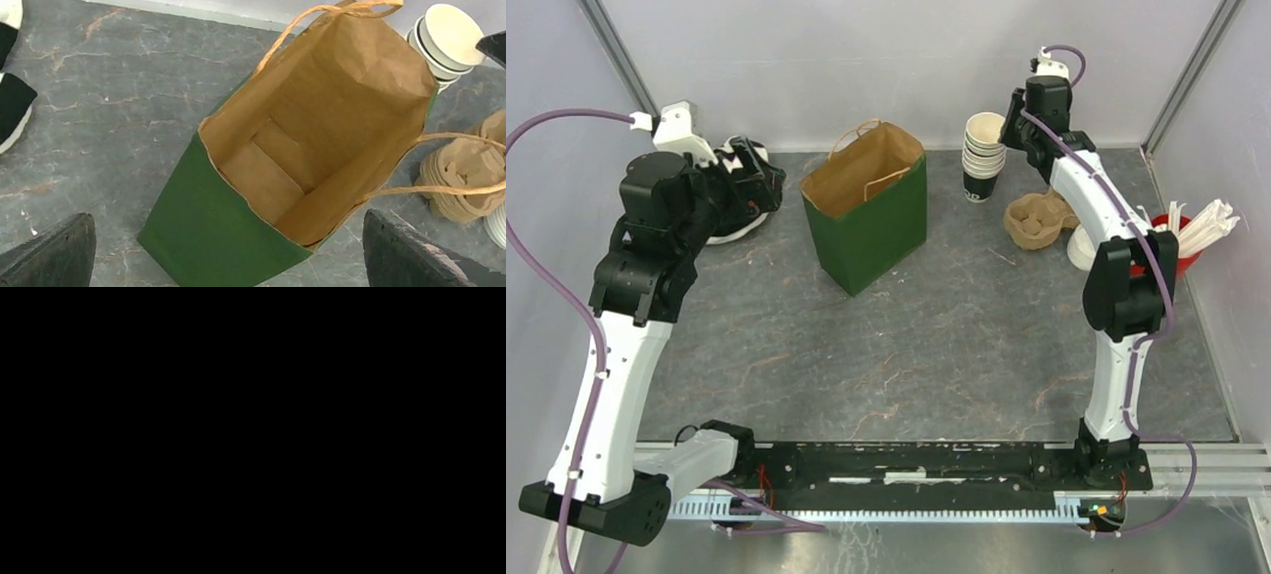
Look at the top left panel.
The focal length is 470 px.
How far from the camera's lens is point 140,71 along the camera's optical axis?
616mm

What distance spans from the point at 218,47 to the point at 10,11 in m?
0.278

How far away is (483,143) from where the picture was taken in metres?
0.688

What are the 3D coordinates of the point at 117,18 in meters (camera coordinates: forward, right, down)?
(0.639, -0.187, -0.171)

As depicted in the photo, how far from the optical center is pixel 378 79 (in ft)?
1.445

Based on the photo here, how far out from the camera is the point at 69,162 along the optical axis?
0.527 metres

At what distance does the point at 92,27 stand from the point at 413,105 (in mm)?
425

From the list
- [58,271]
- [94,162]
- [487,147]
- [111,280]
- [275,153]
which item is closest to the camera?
[58,271]

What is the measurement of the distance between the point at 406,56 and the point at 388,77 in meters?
0.025

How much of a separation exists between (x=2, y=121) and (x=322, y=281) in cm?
41.2

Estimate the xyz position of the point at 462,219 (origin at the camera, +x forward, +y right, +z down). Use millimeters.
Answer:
(638, 284, 103)

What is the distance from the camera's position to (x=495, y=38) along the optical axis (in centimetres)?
53.4

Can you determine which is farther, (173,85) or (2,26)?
(173,85)

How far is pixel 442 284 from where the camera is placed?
0.092m

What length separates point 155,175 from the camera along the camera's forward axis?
1.834ft

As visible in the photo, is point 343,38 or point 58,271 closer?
point 58,271

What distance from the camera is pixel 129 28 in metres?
0.639

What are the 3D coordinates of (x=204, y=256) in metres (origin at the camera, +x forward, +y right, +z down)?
(0.399, -0.042, 0.098)

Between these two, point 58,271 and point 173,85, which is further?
point 173,85

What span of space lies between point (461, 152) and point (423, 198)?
8.7cm

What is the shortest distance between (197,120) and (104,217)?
0.181m

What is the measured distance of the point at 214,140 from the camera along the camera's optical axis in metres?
0.377

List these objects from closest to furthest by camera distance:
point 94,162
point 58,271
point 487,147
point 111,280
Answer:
point 58,271 → point 111,280 → point 94,162 → point 487,147
